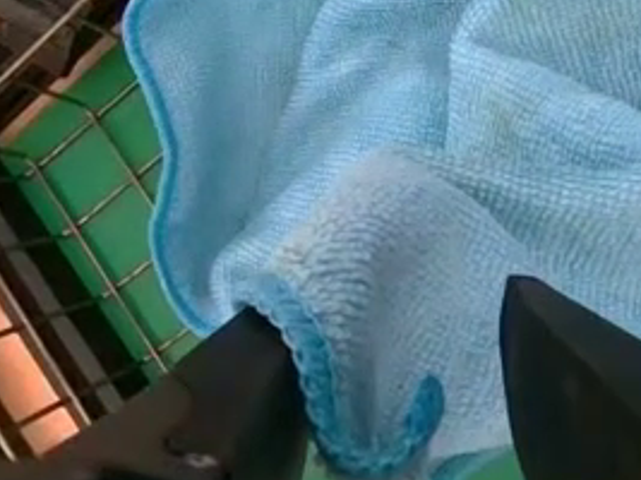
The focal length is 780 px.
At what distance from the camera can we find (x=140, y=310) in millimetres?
265

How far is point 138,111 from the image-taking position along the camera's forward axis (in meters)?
0.258

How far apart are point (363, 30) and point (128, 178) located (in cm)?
9.9

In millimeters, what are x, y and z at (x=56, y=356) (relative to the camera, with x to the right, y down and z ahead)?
(-87, 38, 260)

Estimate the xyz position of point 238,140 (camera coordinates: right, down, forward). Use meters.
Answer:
(-0.023, -0.029, 0.220)

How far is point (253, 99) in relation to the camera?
8.67 inches

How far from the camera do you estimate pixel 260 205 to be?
22.5 cm

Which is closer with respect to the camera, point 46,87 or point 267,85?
point 267,85

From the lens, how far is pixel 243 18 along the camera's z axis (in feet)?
0.703

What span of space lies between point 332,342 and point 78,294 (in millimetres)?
193

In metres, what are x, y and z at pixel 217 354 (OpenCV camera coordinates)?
(-0.011, 0.012, 0.082)

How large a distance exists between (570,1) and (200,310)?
4.92 inches

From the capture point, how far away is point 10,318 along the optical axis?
0.263m

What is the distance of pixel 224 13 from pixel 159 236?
0.064m

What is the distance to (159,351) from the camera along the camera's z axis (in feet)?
0.864

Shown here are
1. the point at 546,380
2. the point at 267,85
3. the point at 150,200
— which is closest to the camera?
the point at 546,380

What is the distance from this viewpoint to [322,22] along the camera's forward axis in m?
0.213

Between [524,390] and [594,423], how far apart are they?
19mm

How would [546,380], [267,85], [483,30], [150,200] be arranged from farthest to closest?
[150,200], [267,85], [483,30], [546,380]

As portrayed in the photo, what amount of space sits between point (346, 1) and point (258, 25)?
0.027 m

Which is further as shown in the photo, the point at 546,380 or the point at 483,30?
the point at 483,30

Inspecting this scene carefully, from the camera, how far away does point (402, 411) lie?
0.106 meters

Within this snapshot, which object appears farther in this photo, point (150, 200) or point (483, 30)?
point (150, 200)
